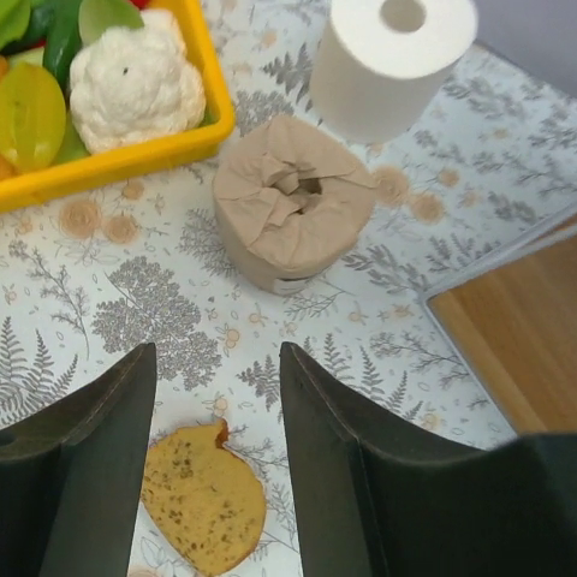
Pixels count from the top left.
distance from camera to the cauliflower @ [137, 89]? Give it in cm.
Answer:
36.6 cm, roughly.
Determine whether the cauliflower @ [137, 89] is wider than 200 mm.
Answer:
No
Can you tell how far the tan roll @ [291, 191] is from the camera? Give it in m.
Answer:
Somewhere near 0.329 m.
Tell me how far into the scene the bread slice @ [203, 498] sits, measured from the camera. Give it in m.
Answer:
That's 0.366 m.
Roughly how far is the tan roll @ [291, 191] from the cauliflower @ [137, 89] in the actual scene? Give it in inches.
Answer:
About 5.9 in.
